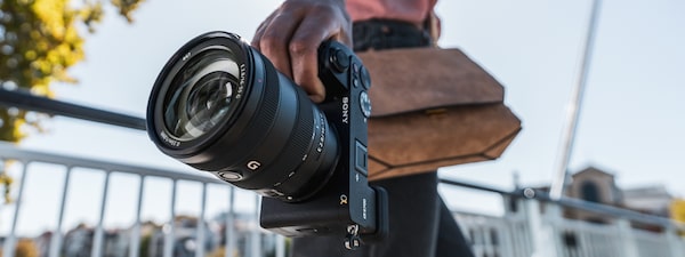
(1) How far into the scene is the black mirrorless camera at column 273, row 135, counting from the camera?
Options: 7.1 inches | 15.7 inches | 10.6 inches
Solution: 15.7 inches
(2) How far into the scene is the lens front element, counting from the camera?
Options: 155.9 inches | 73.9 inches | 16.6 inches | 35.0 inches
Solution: 16.6 inches
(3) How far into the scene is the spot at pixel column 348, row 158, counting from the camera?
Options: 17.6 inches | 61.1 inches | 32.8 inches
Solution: 17.6 inches
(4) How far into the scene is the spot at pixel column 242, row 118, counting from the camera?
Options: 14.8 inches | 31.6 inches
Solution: 14.8 inches
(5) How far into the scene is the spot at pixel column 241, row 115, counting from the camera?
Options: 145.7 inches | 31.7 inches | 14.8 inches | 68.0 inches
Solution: 14.8 inches
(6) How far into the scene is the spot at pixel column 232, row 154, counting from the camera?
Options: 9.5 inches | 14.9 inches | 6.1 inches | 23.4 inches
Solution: 14.9 inches
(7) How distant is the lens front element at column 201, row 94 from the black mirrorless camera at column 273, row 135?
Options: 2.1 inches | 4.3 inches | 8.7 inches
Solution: 2.1 inches
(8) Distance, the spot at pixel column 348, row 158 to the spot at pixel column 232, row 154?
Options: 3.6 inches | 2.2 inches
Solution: 3.6 inches
